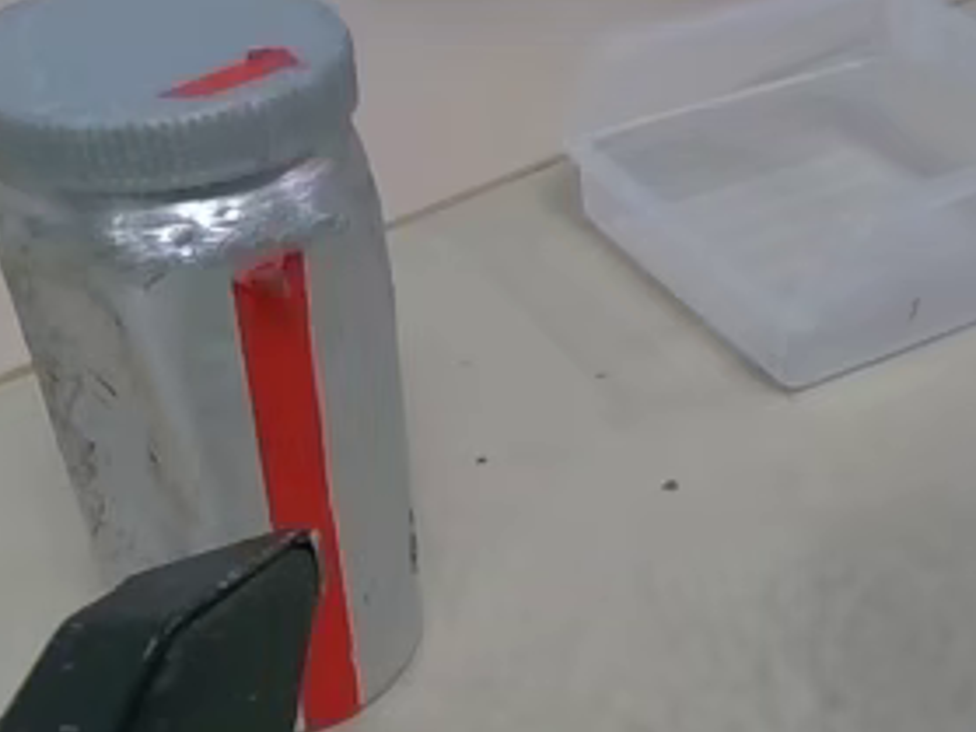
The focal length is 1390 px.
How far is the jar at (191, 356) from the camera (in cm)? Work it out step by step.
Actual span ≈ 4.9 cm
Edges: (40, 382), (392, 322)
Span in pixels = √((392 - 40)² + (382 - 322)²) = 357 px
Distance from the camera = focal length × actual span / span in pixels = 1390 × 4.9 / 357 = 19.1 cm
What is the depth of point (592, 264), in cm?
34.1
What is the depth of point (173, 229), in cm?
17.0
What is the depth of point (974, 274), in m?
0.316
